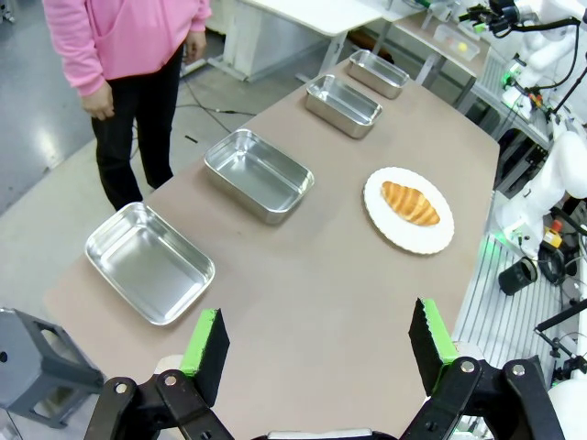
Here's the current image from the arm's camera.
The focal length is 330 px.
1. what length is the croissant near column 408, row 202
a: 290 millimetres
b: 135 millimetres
b
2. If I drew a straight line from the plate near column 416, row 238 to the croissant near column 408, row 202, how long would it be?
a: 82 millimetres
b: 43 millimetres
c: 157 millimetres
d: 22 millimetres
a
